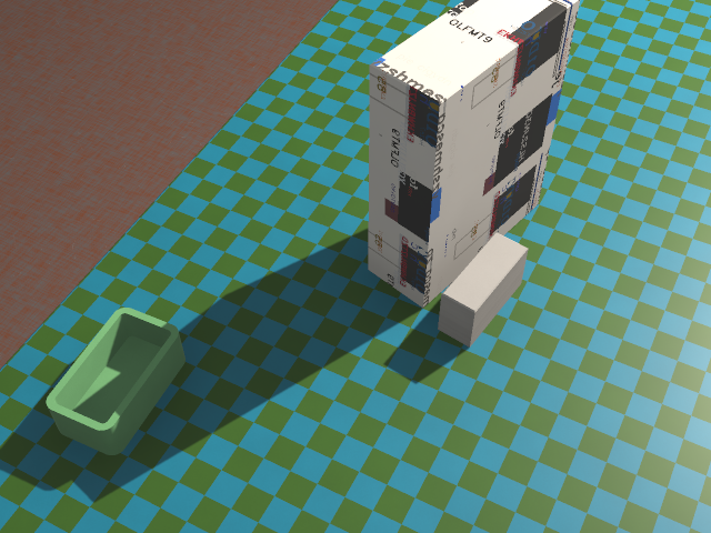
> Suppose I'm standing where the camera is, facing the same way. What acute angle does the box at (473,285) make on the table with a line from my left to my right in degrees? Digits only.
53
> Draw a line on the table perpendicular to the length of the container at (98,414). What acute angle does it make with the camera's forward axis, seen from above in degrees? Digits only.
65
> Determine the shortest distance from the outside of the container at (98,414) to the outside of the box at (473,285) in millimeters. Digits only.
149
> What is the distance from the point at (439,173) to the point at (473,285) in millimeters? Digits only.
80
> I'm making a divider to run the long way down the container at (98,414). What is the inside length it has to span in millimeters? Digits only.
66
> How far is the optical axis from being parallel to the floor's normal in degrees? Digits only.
40
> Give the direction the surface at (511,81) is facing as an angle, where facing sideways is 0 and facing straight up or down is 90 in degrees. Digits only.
0
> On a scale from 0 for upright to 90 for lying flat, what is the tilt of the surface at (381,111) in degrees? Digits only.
0
